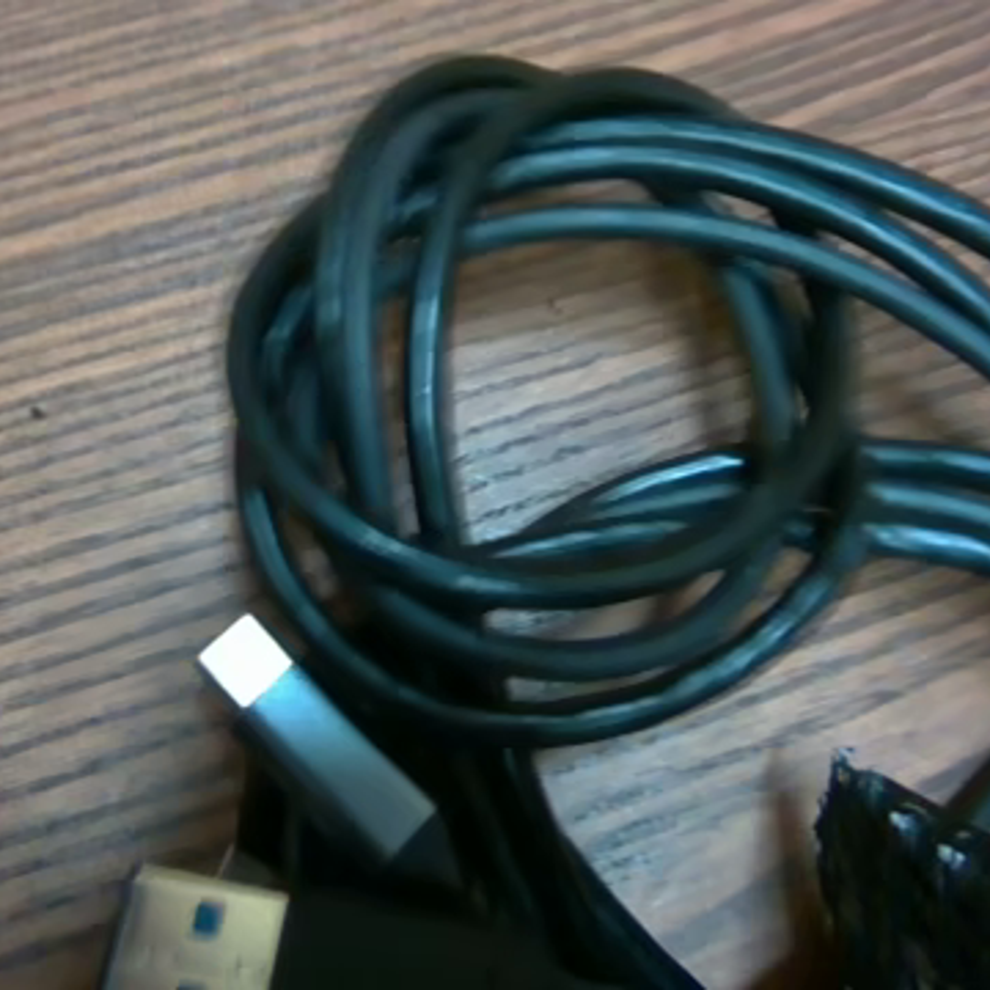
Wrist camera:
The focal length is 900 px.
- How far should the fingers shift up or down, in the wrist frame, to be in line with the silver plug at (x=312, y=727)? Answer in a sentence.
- Offset is 1.1 cm up.
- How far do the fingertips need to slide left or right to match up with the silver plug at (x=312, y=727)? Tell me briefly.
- Maybe 0.8 cm left.
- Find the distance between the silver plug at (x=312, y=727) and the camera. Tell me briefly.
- 9.1 cm or so.
